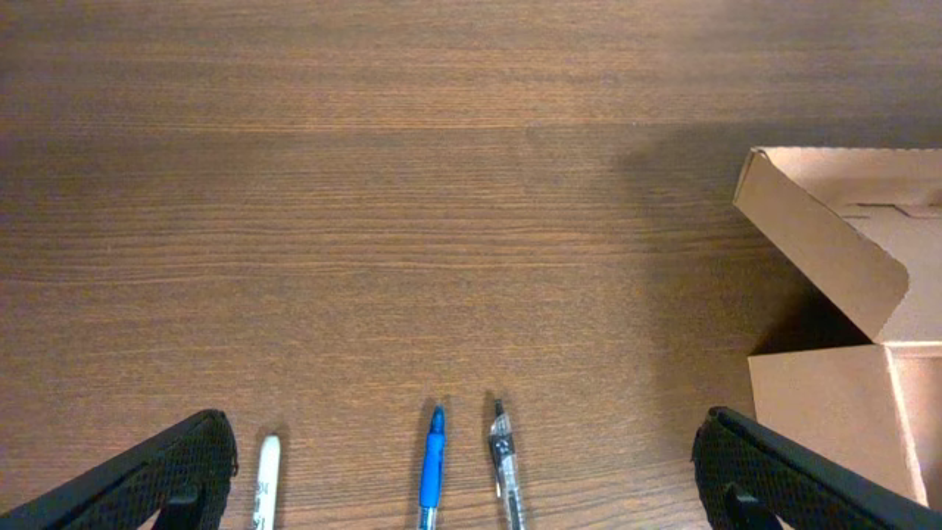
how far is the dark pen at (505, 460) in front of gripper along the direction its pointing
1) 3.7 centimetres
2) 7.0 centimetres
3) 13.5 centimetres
3
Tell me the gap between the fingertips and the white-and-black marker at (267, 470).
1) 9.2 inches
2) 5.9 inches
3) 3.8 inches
1
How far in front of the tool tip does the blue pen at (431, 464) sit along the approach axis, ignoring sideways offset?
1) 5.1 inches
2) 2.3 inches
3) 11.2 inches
1
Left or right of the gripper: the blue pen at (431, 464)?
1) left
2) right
1
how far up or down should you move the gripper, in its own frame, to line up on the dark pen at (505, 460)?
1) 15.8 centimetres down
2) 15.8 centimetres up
1
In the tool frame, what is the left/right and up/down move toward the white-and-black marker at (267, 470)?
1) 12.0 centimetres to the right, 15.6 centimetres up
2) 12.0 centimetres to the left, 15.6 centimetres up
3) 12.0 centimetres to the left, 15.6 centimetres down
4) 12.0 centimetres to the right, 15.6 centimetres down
3
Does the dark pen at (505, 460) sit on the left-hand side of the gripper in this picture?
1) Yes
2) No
2
